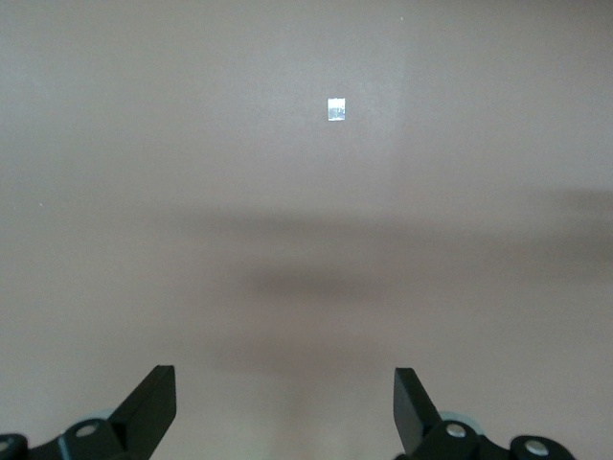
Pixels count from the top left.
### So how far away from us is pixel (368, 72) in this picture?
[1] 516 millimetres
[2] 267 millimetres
[1] 516 millimetres

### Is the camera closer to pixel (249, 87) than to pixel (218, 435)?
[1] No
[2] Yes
[2] Yes

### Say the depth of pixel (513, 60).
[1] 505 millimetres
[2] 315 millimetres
[1] 505 millimetres

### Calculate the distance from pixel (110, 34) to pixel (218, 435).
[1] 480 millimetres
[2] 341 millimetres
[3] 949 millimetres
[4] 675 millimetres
[4] 675 millimetres

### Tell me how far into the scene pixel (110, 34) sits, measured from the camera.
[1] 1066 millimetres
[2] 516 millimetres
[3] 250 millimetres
[2] 516 millimetres

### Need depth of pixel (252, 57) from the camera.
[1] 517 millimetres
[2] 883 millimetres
[1] 517 millimetres

